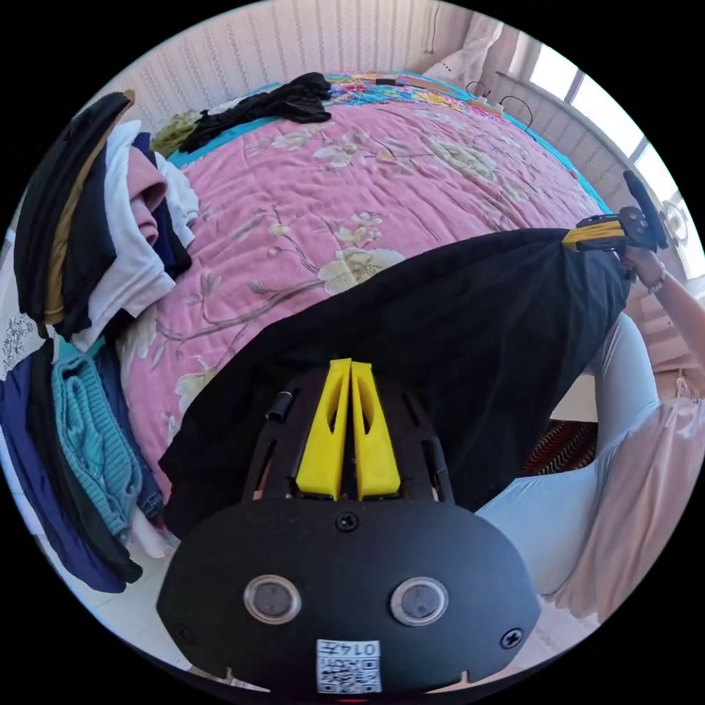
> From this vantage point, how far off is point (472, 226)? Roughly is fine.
roughly 26 centimetres
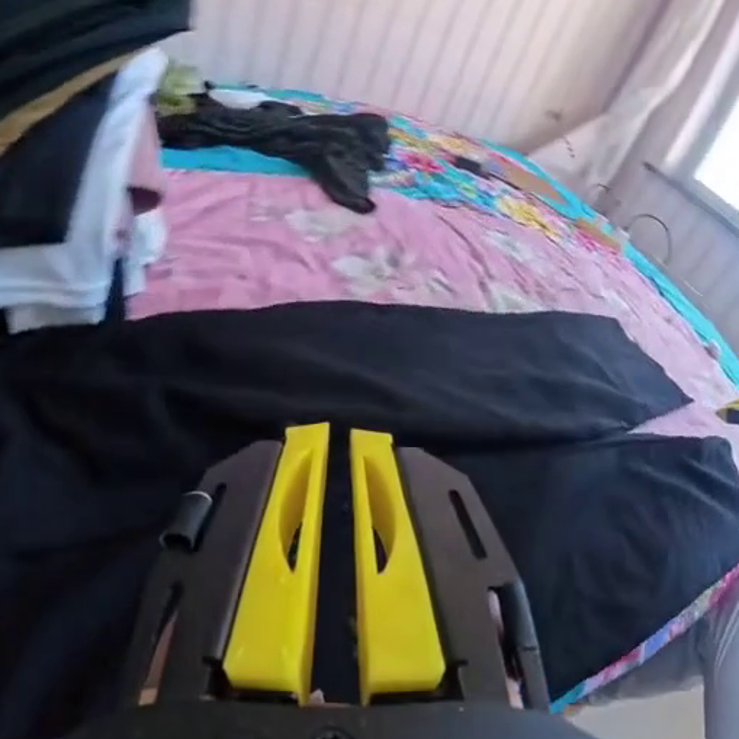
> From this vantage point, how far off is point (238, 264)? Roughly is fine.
roughly 54 centimetres
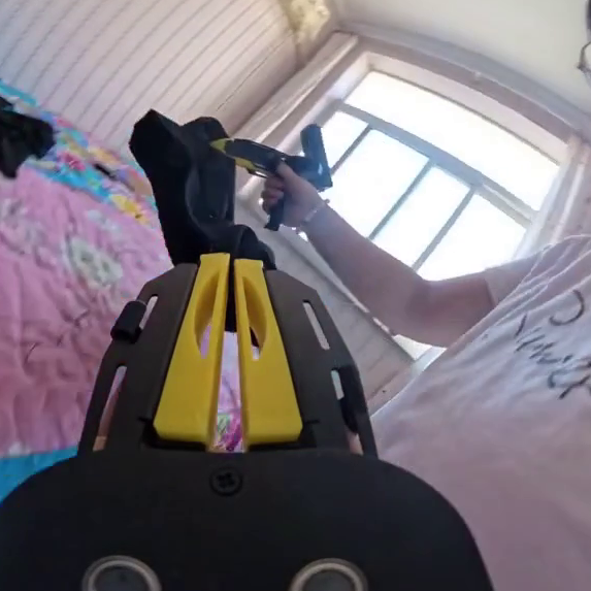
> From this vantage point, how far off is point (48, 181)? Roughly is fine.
roughly 70 centimetres
